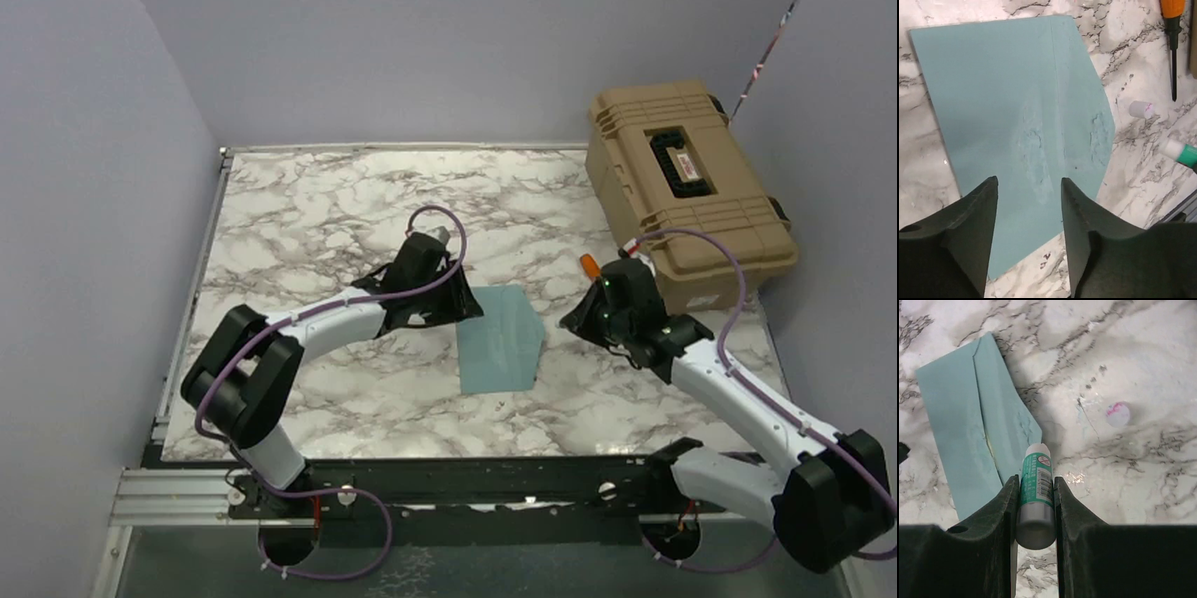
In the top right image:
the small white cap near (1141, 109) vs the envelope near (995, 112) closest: envelope
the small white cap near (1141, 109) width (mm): 21
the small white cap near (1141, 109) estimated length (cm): 3.0
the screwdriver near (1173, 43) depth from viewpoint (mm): 307
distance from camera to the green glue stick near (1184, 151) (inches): 8.7
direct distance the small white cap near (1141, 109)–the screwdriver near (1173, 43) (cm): 10.1
